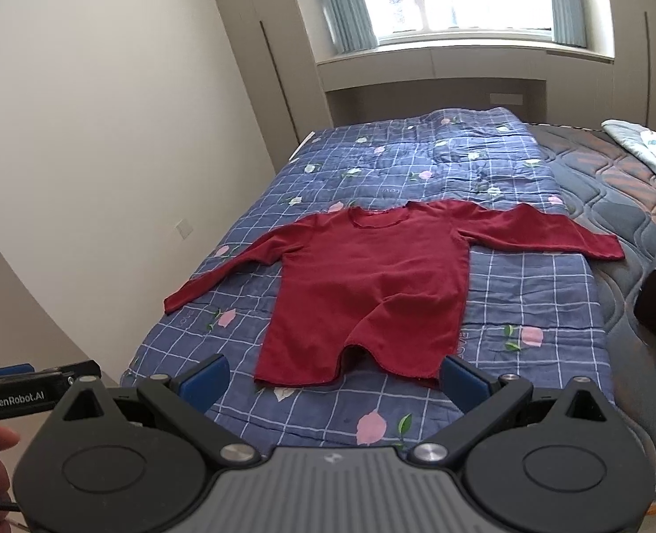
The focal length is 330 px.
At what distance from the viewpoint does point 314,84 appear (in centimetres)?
184.8

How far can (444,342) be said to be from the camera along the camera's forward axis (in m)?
0.49

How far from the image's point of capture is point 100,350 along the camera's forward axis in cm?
118.3

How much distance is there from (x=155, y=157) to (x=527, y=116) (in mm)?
2390

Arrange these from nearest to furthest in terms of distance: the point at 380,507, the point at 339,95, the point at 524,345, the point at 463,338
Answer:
the point at 380,507 → the point at 524,345 → the point at 463,338 → the point at 339,95

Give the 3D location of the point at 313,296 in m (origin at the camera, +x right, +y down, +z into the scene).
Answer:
(-0.030, 0.060, 0.661)

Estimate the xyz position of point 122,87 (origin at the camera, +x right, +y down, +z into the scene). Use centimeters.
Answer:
(-97.8, -86.0, 116.6)

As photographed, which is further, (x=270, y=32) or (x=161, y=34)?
(x=270, y=32)

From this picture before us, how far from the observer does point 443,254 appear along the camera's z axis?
2.104 feet

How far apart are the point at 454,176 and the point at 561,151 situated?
21.28 inches

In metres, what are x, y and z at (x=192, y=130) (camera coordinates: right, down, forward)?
(-0.766, -0.772, 1.639)

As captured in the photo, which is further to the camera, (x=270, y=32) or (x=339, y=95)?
(x=339, y=95)

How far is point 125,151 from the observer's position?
1.26m

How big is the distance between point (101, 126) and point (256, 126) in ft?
4.00

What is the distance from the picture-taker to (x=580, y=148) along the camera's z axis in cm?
93.9

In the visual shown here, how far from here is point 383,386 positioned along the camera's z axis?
46.1 centimetres

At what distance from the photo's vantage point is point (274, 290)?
0.72m

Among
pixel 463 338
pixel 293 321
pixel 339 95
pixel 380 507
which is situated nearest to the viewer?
pixel 380 507

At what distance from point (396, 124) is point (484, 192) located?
75.4 centimetres

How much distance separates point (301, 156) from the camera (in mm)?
1334

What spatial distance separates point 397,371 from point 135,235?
139.9 centimetres

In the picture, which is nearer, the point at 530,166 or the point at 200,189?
the point at 530,166

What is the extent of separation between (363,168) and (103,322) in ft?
4.18
